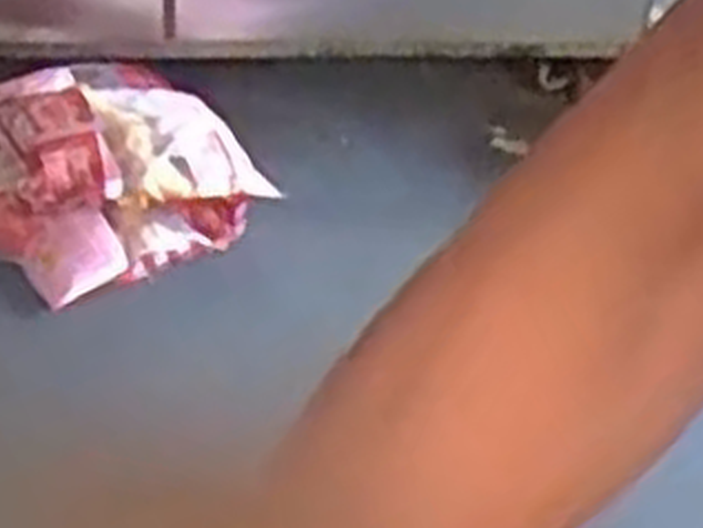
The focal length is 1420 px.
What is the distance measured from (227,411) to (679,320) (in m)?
1.353

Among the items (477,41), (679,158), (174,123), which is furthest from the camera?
(477,41)

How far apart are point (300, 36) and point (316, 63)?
152mm

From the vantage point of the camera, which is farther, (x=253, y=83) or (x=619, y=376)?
(x=253, y=83)

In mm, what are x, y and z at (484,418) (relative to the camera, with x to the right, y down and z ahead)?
(31, 36, 338)

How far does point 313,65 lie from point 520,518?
1258 millimetres

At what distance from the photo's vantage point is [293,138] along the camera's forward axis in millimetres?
1539

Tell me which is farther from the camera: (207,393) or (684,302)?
(207,393)

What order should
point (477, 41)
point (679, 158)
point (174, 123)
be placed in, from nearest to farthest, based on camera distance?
point (679, 158)
point (174, 123)
point (477, 41)

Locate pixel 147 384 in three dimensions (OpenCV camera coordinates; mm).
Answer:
(-233, 138, 1603)

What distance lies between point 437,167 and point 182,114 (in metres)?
0.318

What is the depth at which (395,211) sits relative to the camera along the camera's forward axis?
162.9cm

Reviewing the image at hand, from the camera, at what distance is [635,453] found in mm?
354

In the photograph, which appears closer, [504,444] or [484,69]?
[504,444]

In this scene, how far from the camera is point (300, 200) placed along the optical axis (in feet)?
5.129

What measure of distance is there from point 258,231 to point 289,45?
27.3 cm

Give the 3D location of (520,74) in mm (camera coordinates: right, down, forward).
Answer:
(189, -214, 1654)

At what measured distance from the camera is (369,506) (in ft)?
1.101

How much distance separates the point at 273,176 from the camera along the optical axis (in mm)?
1529

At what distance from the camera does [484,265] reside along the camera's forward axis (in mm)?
333

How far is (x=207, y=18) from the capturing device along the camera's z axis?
1565 mm

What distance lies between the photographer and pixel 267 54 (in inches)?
67.27

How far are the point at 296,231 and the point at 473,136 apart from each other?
0.769 feet
